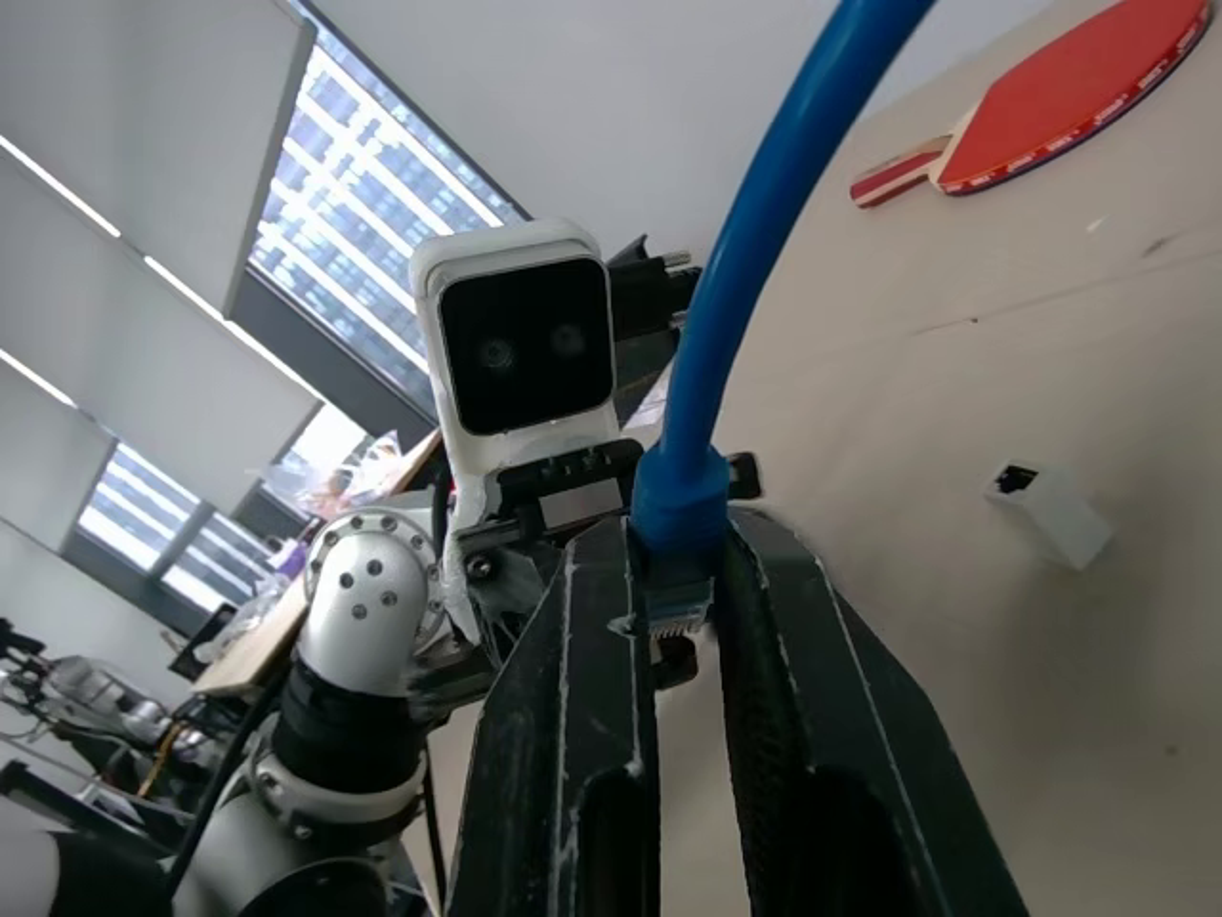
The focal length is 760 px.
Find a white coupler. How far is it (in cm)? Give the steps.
Position in the image: (1051, 516)
Edge pixels: (1005, 464), (1097, 553)
Size in pixels = sqrt((1097 - 1005)^2 + (553 - 464)^2) = 128 px
Actual size ≈ 3.7 cm
Depth = focal length * actual size / size in pixels = 760 * 3.7 / 128 = 22.0 cm
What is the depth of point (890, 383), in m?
0.38
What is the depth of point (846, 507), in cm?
34.0
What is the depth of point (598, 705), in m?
0.06
